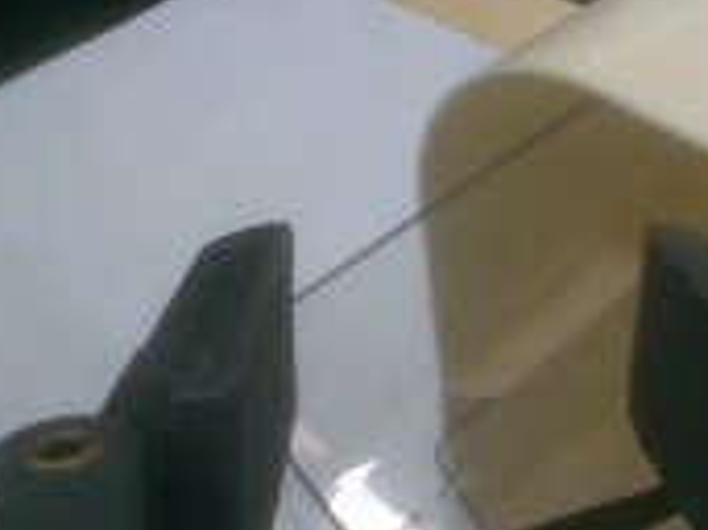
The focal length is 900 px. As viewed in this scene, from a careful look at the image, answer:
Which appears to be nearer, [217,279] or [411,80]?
[217,279]

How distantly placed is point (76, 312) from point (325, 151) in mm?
148

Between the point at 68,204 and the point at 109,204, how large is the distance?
0.073 ft

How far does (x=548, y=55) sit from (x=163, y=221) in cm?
32.9

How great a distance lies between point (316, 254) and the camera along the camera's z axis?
41.6 centimetres

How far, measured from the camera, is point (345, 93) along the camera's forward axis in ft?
1.644

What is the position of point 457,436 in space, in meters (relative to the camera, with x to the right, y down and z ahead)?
(0.028, 0.046, 0.245)

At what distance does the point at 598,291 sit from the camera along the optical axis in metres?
0.243

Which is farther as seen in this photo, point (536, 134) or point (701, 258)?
point (536, 134)

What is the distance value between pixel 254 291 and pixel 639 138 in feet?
0.550

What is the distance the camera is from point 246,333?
0.263ft

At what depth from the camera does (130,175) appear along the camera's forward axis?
470mm

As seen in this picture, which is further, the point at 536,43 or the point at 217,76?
the point at 217,76

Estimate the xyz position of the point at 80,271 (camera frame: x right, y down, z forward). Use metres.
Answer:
(-0.127, 0.003, 0.425)

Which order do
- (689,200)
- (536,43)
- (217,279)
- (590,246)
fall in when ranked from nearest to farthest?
1. (217,279)
2. (536,43)
3. (590,246)
4. (689,200)

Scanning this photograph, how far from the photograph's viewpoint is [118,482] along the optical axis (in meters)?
0.065

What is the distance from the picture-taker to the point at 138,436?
0.071 metres

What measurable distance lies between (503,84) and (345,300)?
0.189 feet

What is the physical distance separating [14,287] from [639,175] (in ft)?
0.982

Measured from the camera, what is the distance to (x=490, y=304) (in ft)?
0.725

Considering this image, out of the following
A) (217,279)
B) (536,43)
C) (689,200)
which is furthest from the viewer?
(689,200)

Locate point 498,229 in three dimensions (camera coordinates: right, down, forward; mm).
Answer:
(33, -8, 205)

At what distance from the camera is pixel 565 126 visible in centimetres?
20.0
